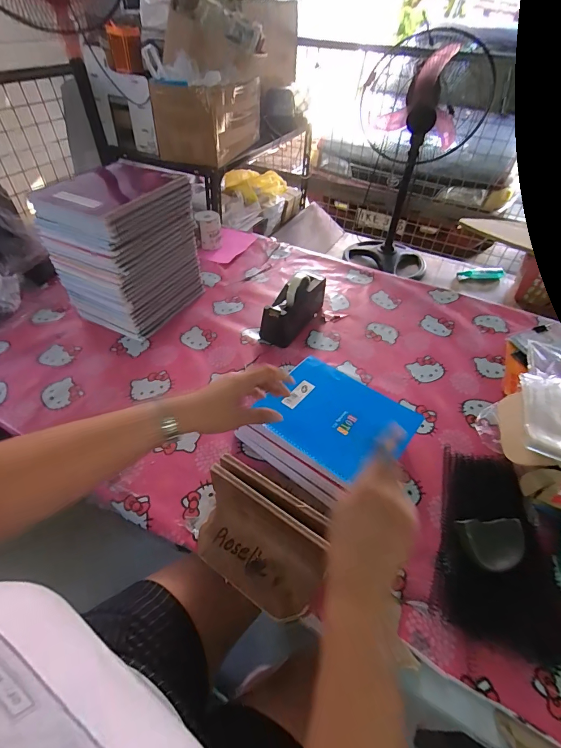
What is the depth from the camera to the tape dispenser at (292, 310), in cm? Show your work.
Edge pixels: (323, 277), (263, 343)
True size across the line of sight ≈ 21.8 cm
Size in the image = √((323 - 263)² + (343 - 277)²) = 89 px
Focal length ≈ 350 px
Distance from the camera = focal length · true size / size in the image = 350 · 21.8 / 89 = 85.7 cm
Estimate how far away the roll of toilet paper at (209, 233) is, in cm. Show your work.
Edge pixels: (204, 210), (213, 250)
True size across the line of sight ≈ 13.1 cm
Size in the image = √((213 - 204)² + (250 - 210)²) = 41 px
Distance from the camera = focal length · true size / size in the image = 350 · 13.1 / 41 = 111.8 cm
